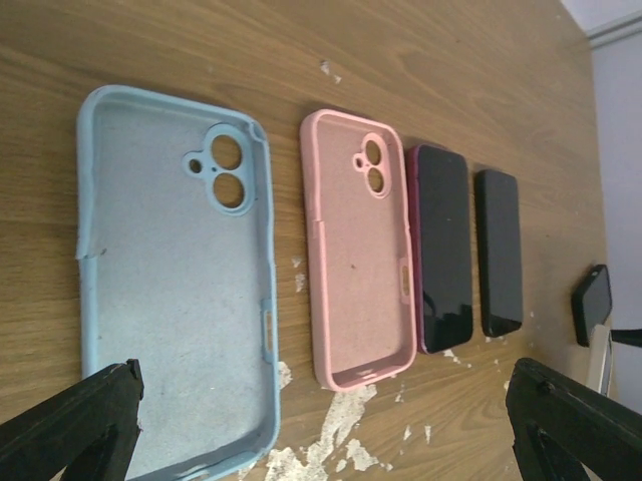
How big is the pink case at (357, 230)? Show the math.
Real size ~ 15.0 cm
Edges: (351, 116), (367, 383)
Apparent size = sqrt((367 - 351)**2 + (383 - 116)**2) = 267 px
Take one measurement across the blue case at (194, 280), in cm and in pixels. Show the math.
Real size ~ 7.6 cm
Edges: (81, 284), (275, 278)
Apparent size = sqrt((275 - 81)**2 + (284 - 278)**2) = 194 px
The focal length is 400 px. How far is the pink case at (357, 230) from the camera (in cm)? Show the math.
Distance = focal length * real size / apparent size = 400 * 15.0 / 267 = 22.5 cm
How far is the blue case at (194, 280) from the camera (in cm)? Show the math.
Distance = focal length * real size / apparent size = 400 * 7.6 / 194 = 15.7 cm
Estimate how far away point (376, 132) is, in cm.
24.7
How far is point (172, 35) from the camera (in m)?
0.17
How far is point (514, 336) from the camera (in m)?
0.38
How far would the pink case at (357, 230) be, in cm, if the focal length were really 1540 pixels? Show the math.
Distance = focal length * real size / apparent size = 1540 * 15.0 / 267 = 86.5 cm
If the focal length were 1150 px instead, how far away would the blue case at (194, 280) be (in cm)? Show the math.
Distance = focal length * real size / apparent size = 1150 * 7.6 / 194 = 45.1 cm
